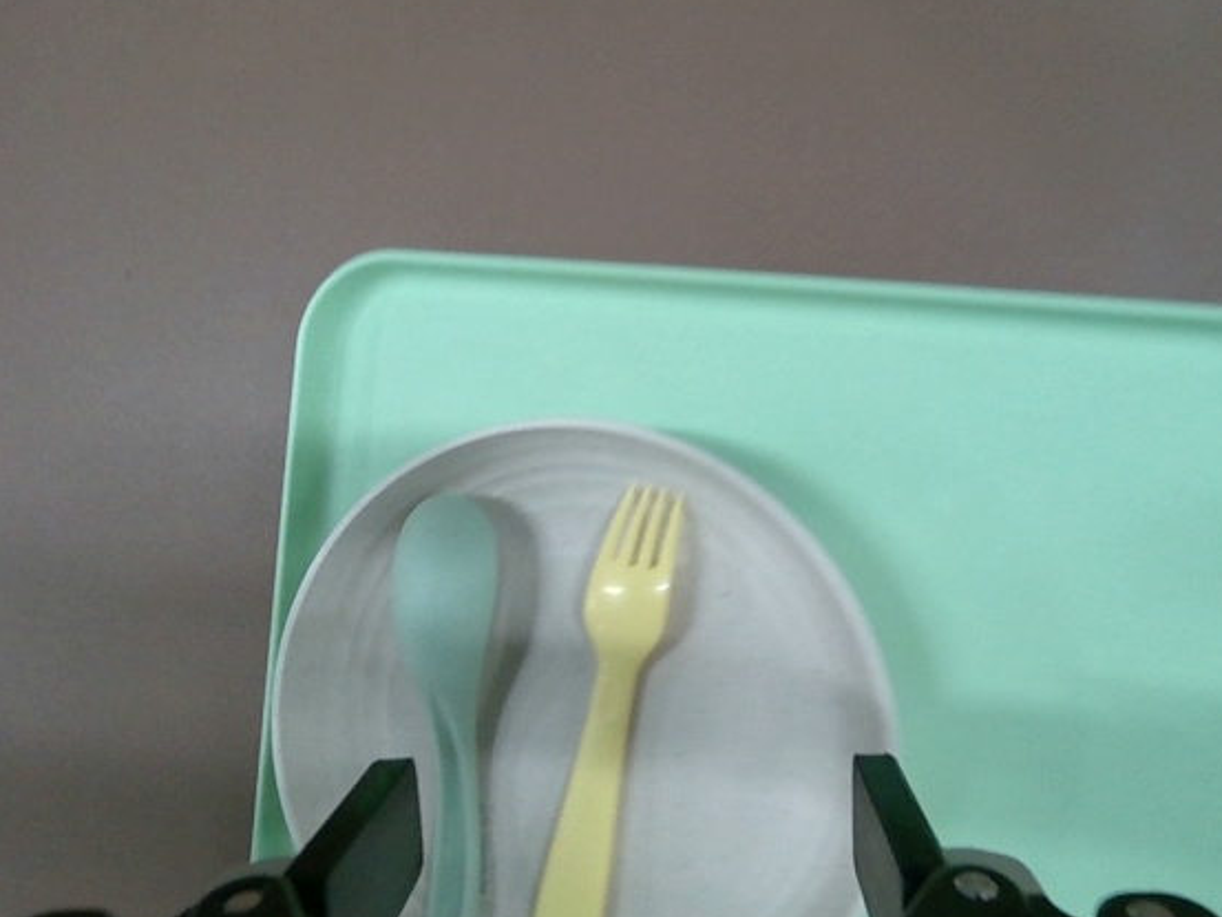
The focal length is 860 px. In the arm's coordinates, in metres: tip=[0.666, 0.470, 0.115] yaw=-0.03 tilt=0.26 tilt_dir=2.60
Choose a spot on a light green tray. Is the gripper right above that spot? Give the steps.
Light green tray: at (1101, 515)
Spot straight below the gripper: (732, 665)
Gap right in the image: about 0.109 m
Gap up in the image: about 0.045 m
Image right, in the arm's axes = (cos(yaw), sin(yaw)) = (cos(-0.03), sin(-0.03)) = (1.000, -0.030)
Image up, in the arm's axes = (-sin(yaw), cos(yaw)) = (0.030, 1.000)
Move = gap right * image right + gap up * image up = 0.109 * (1.000, -0.030) + 0.045 * (0.030, 1.000) = (0.110, 0.042) m
New position = tip + move = (0.666, 0.470) + (0.110, 0.042) = (0.776, 0.512) m
Length of the move = sqrt(0.110^2 + 0.042^2) = 0.118 m
Lined up (within 0.02 m)? 0.118 >= 0.02, so no
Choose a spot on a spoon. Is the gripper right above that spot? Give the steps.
Spoon: at (445, 555)
Spot straight below the gripper: (732, 665)
Gap right in the image: about -0.083 m
Gap up in the image: about 0.037 m
Image right, in the arm's axes = (cos(yaw), sin(yaw)) = (cos(-0.03), sin(-0.03)) = (1.000, -0.030)
Image up, in the arm's axes = (-sin(yaw), cos(yaw)) = (0.030, 1.000)
Move = gap right * image right + gap up * image up = -0.083 * (1.000, -0.030) + 0.037 * (0.030, 1.000) = (-0.082, 0.039) m
New position = tip + move = (0.666, 0.470) + (-0.082, 0.039) = (0.584, 0.509) m
Length of the move = sqrt((-0.082)^2 + 0.039^2) = 0.091 m
Lined up (within 0.02 m)? 0.091 >= 0.02, so no
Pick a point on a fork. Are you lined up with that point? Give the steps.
Fork: at (630, 577)
Spot straight below the gripper: (732, 665)
Gap right in the image: about -0.029 m
Gap up in the image: about 0.028 m
Image right, in the arm's axes = (cos(yaw), sin(yaw)) = (cos(-0.03), sin(-0.03)) = (1.000, -0.030)
Image up, in the arm's axes = (-sin(yaw), cos(yaw)) = (0.030, 1.000)
Move = gap right * image right + gap up * image up = -0.029 * (1.000, -0.030) + 0.028 * (0.030, 1.000) = (-0.028, 0.029) m
New position = tip + move = (0.666, 0.470) + (-0.028, 0.029) = (0.638, 0.499) m
Length of the move = sqrt((-0.028)^2 + 0.029^2) = 0.040 m
Lined up (within 0.02 m)? 0.040 >= 0.02, so no
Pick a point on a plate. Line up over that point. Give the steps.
Plate: at (763, 697)
Spot straight below the gripper: (732, 665)
Gap right in the image: about 0.009 m
Gap up in the image: about -0.010 m
Image right, in the arm's axes = (cos(yaw), sin(yaw)) = (cos(-0.03), sin(-0.03)) = (1.000, -0.030)
Image up, in the arm's axes = (-sin(yaw), cos(yaw)) = (0.030, 1.000)
Move = gap right * image right + gap up * image up = 0.009 * (1.000, -0.030) + (-0.010) * (0.030, 1.000) = (0.009, -0.010) m
New position = tip + move = (0.666, 0.470) + (0.009, -0.010) = (0.675, 0.460) m
Length of the move = sqrt(0.009^2 + (-0.010)^2) = 0.013 m
Lined up before moving (within 0.02 m)? 0.013 < 0.02, so yes
